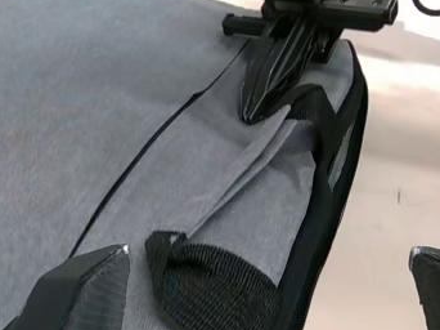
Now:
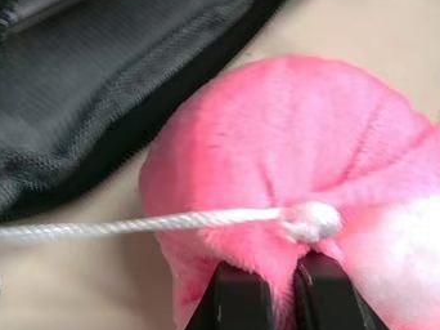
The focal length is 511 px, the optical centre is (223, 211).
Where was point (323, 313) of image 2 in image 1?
out of view
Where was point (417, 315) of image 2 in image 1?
out of view
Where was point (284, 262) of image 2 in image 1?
out of view
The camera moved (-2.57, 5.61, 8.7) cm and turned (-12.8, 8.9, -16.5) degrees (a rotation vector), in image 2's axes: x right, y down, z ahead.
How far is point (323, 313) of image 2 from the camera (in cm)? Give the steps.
Same point in image 1: out of view, so can't triangulate
Depth by eye ≈ 7.2 cm
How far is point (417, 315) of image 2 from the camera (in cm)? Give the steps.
Same point in image 1: out of view, so can't triangulate
Depth by eye ≈ 9.8 cm
